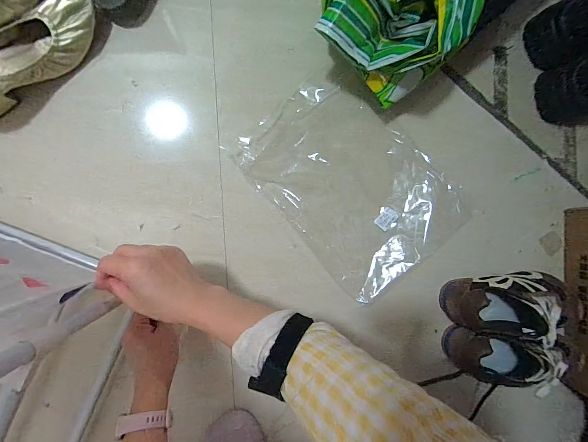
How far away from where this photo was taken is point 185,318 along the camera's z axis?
29.9cm

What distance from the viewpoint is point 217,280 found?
47.9 centimetres

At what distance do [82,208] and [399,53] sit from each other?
51.6cm

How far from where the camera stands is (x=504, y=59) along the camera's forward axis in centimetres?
53.2

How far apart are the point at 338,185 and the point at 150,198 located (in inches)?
12.10

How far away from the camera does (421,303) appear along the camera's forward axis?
0.519 m

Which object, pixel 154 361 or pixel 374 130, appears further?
pixel 374 130

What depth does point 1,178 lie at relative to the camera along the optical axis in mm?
444

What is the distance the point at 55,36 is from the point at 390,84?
1.578 ft

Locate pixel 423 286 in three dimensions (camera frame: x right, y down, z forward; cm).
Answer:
(22.7, 11.4, 52.0)

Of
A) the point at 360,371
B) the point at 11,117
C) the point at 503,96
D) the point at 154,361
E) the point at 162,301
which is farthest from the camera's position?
the point at 503,96

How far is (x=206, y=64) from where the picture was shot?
1.548 ft

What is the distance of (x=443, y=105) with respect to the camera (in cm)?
51.0

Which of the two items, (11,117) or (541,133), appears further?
(541,133)

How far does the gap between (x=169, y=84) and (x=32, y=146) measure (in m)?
0.222

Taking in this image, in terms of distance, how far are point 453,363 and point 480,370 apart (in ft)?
0.152

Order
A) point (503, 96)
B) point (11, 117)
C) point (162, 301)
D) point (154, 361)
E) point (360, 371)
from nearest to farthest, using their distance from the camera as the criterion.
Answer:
1. point (360, 371)
2. point (162, 301)
3. point (154, 361)
4. point (11, 117)
5. point (503, 96)

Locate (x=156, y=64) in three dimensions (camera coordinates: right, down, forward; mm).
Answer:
(-214, -244, 464)

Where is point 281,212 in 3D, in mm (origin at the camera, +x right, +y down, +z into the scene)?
(-21, -14, 492)

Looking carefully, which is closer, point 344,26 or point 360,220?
point 344,26

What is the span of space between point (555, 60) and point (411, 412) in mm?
612

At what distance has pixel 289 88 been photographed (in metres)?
0.481

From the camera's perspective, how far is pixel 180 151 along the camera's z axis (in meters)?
0.477
